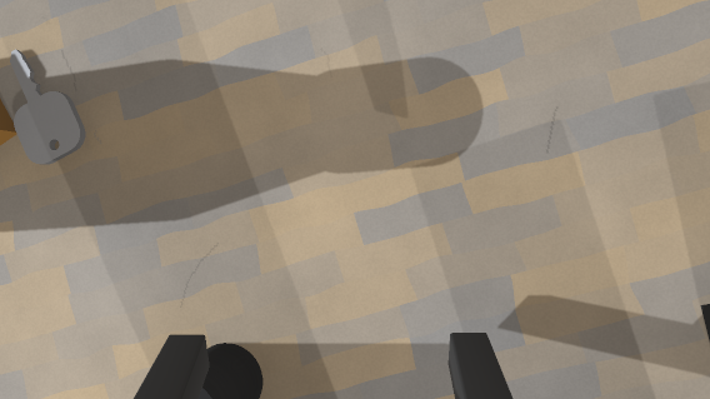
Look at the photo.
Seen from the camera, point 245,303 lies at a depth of 8.2 inches.
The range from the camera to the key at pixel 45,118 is 8.5 inches.
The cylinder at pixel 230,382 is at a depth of 7.2 inches.
